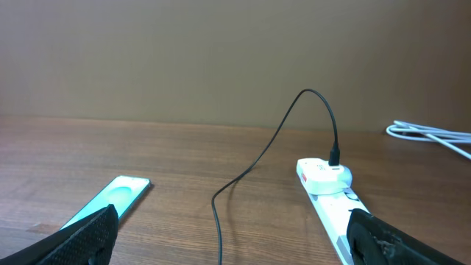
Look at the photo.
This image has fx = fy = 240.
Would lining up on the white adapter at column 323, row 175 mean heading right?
Yep
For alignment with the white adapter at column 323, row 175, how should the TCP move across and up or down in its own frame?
Move the gripper 13.0 centimetres right and 13.1 centimetres down.
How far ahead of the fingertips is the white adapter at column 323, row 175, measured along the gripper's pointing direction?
21.9 centimetres from the fingertips.
